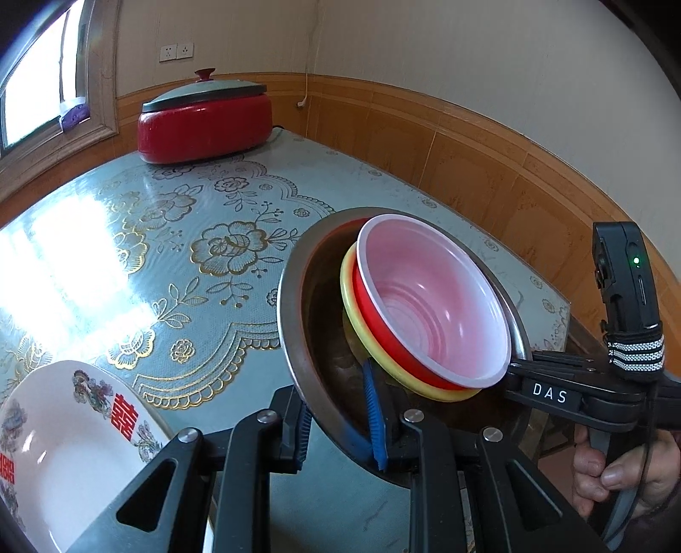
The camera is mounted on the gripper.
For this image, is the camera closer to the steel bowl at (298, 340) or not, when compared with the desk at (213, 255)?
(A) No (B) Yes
(B) Yes
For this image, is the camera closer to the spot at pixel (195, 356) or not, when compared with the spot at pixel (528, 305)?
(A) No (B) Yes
(B) Yes
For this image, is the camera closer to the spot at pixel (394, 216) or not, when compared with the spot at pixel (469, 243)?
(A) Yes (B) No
(A) Yes
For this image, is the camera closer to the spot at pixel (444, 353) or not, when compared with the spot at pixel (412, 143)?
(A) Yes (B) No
(A) Yes
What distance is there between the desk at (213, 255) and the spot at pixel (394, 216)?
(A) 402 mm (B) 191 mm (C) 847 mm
(B) 191 mm
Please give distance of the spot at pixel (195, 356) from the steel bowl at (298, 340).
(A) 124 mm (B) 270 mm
(A) 124 mm
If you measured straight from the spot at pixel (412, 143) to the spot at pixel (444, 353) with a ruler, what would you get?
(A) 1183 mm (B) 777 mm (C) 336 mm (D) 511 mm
(A) 1183 mm
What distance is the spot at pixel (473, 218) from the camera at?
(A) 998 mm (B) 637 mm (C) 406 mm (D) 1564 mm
(A) 998 mm
